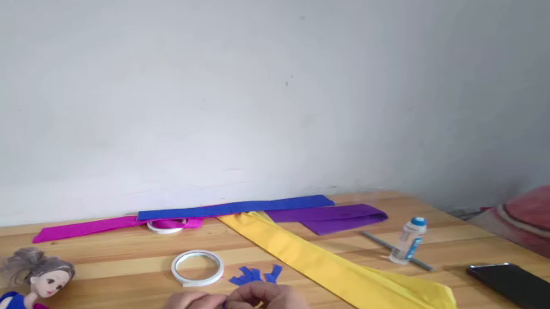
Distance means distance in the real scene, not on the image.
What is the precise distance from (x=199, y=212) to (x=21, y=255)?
0.380 meters

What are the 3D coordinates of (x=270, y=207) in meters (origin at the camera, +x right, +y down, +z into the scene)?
(-0.011, 0.179, 0.656)

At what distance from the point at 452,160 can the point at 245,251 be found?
665 mm

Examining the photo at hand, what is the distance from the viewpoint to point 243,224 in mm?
569

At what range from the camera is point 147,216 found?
553 mm

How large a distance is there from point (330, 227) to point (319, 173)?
215 millimetres

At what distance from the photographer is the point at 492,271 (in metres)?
0.500

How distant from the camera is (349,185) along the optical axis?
2.679 ft

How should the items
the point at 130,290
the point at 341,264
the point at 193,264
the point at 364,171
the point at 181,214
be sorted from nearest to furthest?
the point at 130,290, the point at 193,264, the point at 341,264, the point at 181,214, the point at 364,171

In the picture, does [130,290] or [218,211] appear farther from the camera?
[218,211]

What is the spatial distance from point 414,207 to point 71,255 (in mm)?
809

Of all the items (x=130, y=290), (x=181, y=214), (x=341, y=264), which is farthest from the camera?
(x=181, y=214)

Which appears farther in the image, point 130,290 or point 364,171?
point 364,171

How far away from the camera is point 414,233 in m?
0.482

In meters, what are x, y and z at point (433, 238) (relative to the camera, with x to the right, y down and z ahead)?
(0.304, 0.231, 0.610)

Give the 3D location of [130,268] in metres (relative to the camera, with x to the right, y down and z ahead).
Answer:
(-0.252, 0.275, 0.381)

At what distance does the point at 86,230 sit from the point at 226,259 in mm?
348

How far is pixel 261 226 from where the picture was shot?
0.565 m

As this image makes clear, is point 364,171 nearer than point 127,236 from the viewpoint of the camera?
No

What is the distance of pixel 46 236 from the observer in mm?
438

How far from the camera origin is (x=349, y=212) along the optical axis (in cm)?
65.8

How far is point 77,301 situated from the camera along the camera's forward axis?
0.938 ft

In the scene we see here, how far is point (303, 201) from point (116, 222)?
0.483 m
